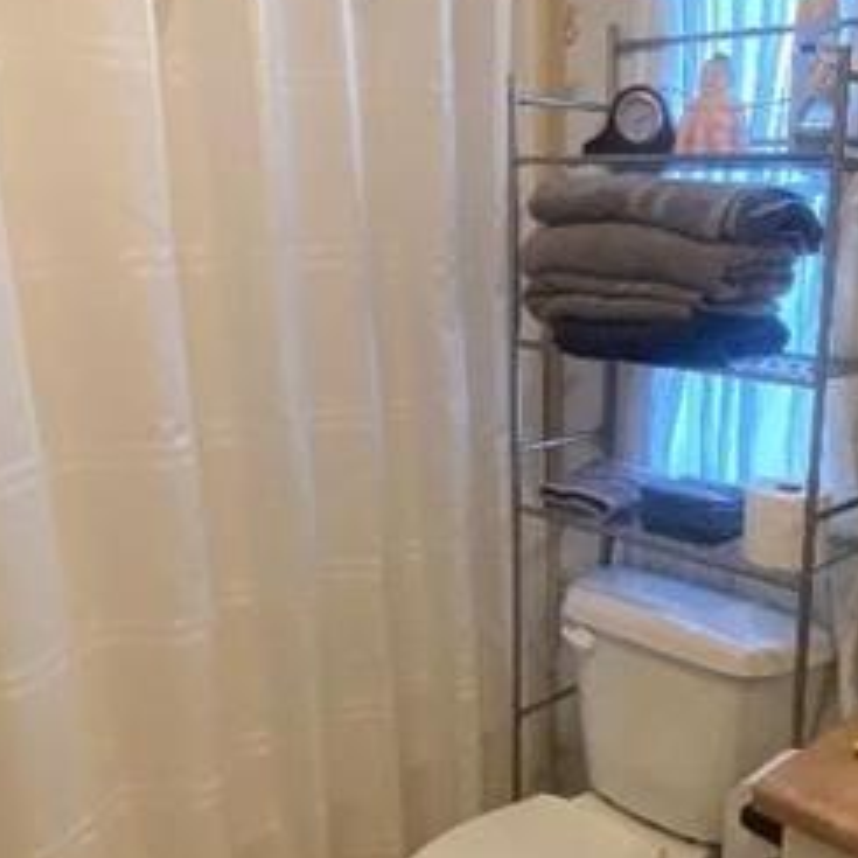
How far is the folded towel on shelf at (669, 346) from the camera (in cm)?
159.7
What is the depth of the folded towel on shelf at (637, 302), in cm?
160.1
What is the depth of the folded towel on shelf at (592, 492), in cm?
191.6
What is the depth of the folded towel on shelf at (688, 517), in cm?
176.4
